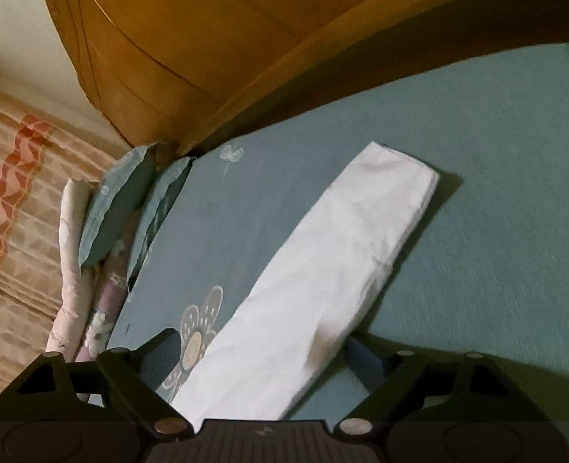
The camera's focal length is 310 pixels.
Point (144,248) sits 0.75 metres from the camera.
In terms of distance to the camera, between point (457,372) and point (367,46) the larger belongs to point (367,46).
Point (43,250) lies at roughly 1.82 metres from the camera.
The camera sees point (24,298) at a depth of 1.73 metres.
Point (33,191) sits 1.77 metres from the camera.
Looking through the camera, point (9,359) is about 1.63 metres away.
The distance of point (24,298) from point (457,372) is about 2.63 metres.
